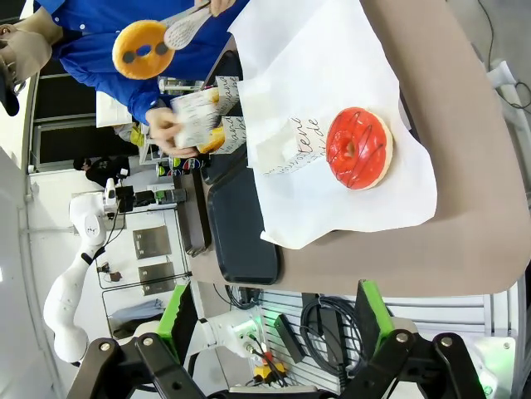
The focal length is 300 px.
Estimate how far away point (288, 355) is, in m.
0.881
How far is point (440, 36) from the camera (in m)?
0.240
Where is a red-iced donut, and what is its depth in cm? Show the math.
Position in the image: (360, 139)
Edge pixels: (359, 108), (359, 189)
Span in the image = 189 - 108 = 81 px
Actual span ≈ 9.1 cm
Depth = focal length * actual span / span in the image = 300 * 9.1 / 81 = 33.7 cm
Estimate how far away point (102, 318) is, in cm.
362.9
